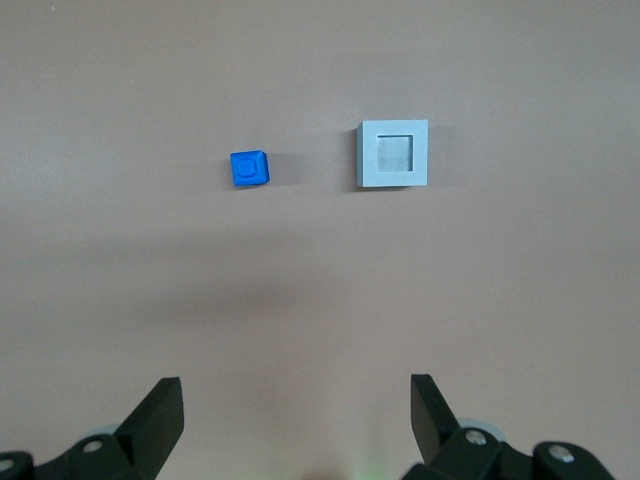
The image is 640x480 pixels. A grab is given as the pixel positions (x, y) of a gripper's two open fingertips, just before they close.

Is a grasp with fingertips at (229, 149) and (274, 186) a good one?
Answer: Yes

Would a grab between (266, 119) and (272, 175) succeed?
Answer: No

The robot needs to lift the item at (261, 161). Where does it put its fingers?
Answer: [[228, 171], [274, 166]]

